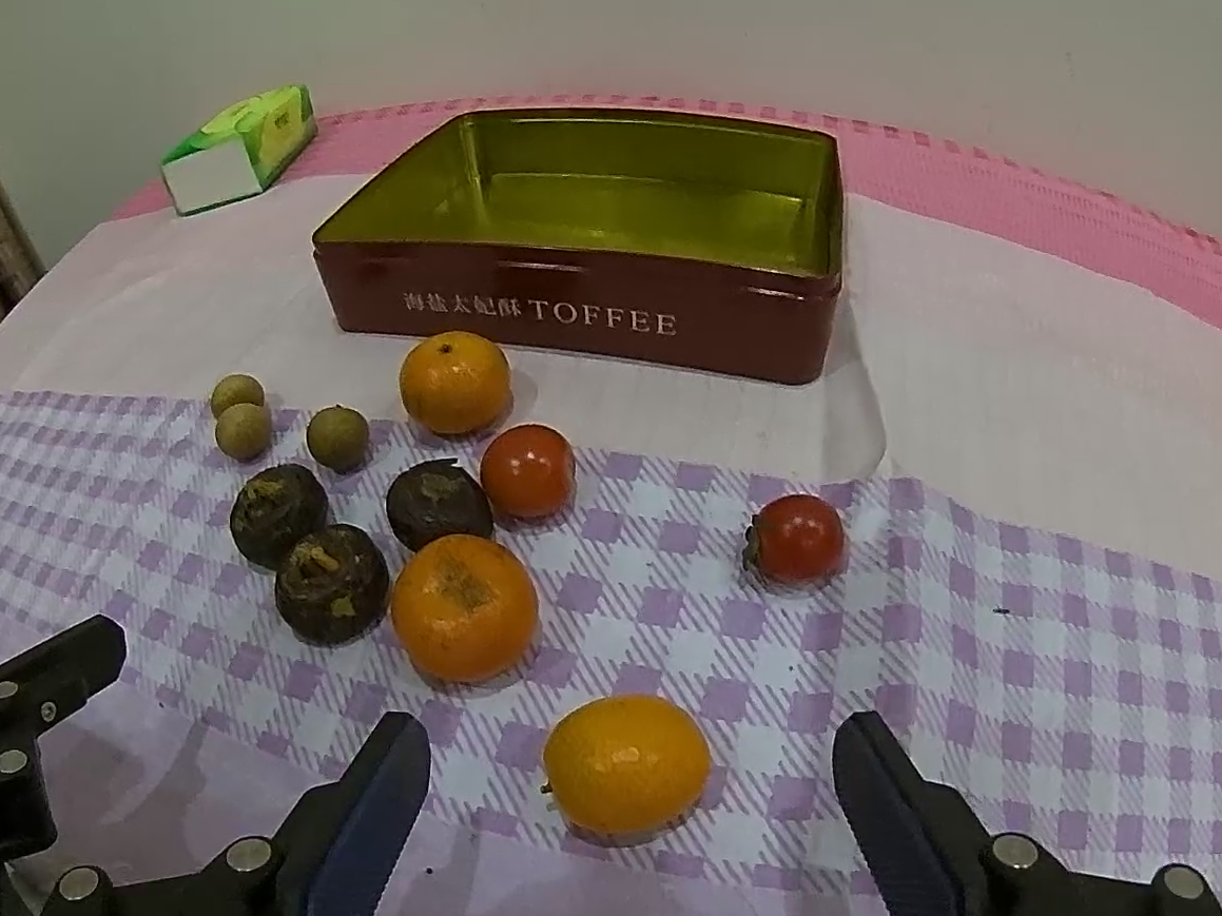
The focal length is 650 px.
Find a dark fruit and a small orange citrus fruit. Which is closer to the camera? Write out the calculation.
Dark fruit: at (333, 577), depth ≈ 18.4 cm
Small orange citrus fruit: at (626, 762), depth ≈ 14.6 cm
Depths: 14.6 < 18.4
Answer: small orange citrus fruit
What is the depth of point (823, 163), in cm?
31.1
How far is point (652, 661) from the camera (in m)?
0.190
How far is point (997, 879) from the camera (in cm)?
6.6
